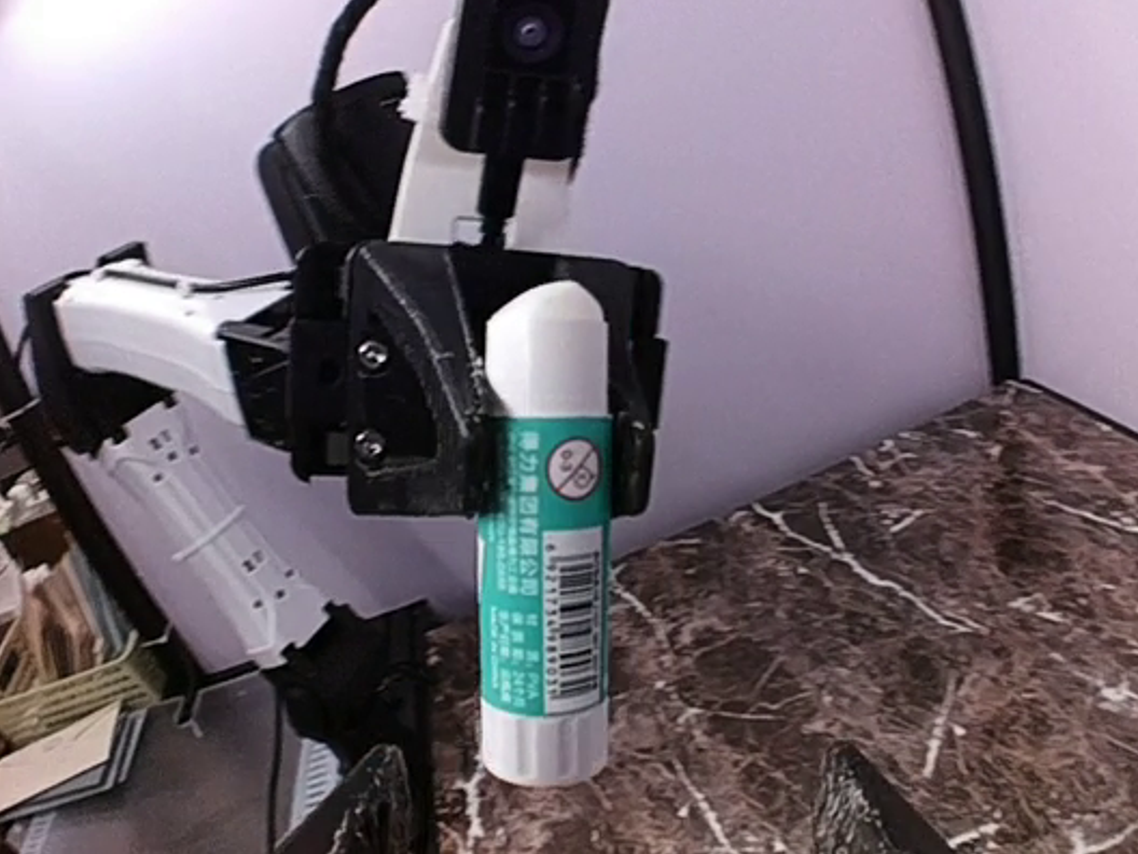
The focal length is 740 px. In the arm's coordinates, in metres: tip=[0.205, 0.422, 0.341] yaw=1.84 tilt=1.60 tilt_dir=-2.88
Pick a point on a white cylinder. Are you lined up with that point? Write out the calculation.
White cylinder: pixel (546, 535)
Going straight down, the gripper lands: below the image
Gap right in the image ≈ -0.005 m
Gap up in the image ≈ 0.034 m
Image right, in the arm's axes = (cos(yaw), sin(yaw)) = (cos(1.84), sin(1.84)) = (-0.266, 0.964)
Image up, in the arm's axes = (-sin(yaw), cos(yaw)) = (-0.964, -0.266)
Move = gap right × image right + gap up × image up = -0.005 × (-0.266, 0.964) + 0.034 × (-0.964, -0.266) = (-0.031, -0.014) m
New position = tip + move = (0.205, 0.422) + (-0.031, -0.014) = (0.174, 0.408) m
Length of the move = √((-0.031)² + (-0.014)²) = 0.034 m
Lined up (within 0.02 m)? 0.034 ≥ 0.02, so no
